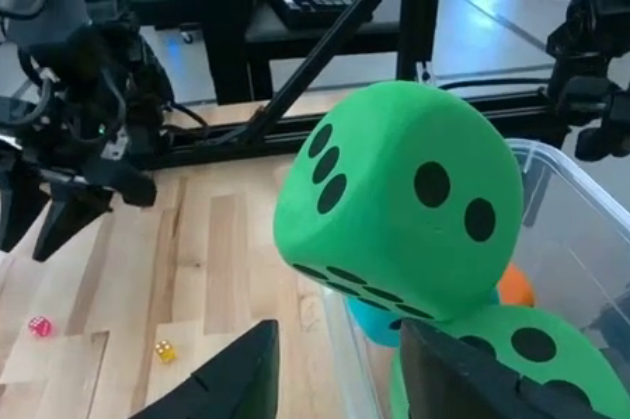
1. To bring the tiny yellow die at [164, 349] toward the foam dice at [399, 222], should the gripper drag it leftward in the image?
no
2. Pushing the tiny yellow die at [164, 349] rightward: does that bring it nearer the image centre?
yes
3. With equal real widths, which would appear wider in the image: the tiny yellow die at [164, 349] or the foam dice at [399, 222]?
the foam dice
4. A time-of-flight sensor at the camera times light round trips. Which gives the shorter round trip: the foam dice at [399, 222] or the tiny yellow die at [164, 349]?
the foam dice
